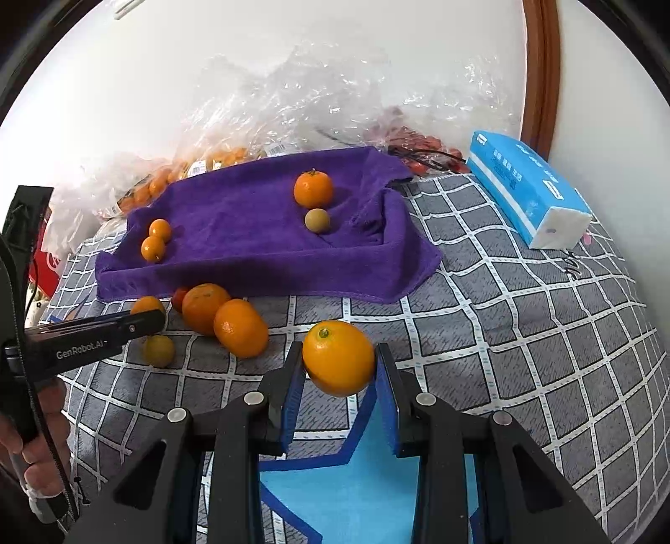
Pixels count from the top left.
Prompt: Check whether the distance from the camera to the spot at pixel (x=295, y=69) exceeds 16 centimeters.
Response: Yes

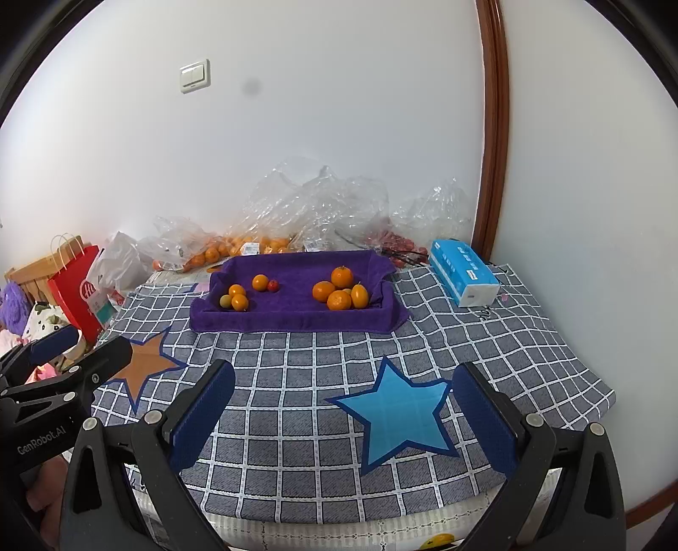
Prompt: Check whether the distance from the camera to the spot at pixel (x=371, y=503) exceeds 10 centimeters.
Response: Yes

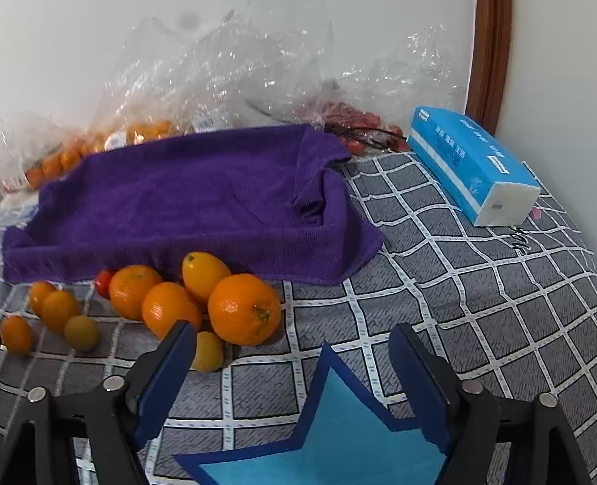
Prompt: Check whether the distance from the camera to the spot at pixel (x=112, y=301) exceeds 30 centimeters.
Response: No

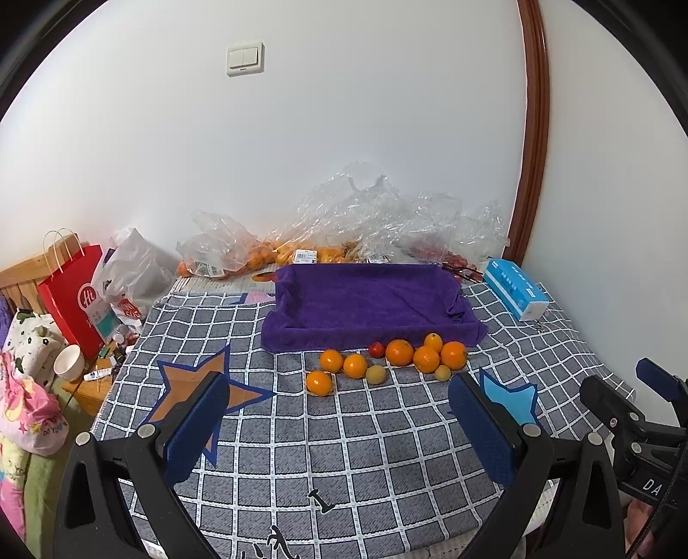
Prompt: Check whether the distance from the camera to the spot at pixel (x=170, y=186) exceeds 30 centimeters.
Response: Yes

